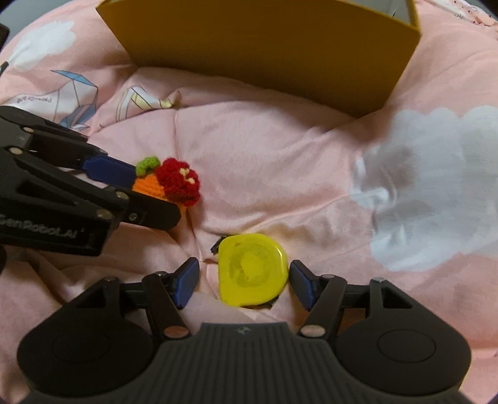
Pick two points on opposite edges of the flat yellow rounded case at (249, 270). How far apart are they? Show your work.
Real span ≈ 4.2 cm
Edges: (217, 273), (288, 267)
Apparent span = √((288 - 217)² + (273 - 267)²) = 71 px
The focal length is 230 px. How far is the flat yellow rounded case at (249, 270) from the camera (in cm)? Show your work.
Depth = focal length × real span / apparent span = 230 × 4.2 / 71 = 13.6 cm
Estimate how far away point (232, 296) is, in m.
0.13
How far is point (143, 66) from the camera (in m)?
0.23
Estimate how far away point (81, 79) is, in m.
0.18
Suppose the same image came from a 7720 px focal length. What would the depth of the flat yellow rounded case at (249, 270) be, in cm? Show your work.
Depth = focal length × real span / apparent span = 7720 × 4.2 / 71 = 456.7 cm
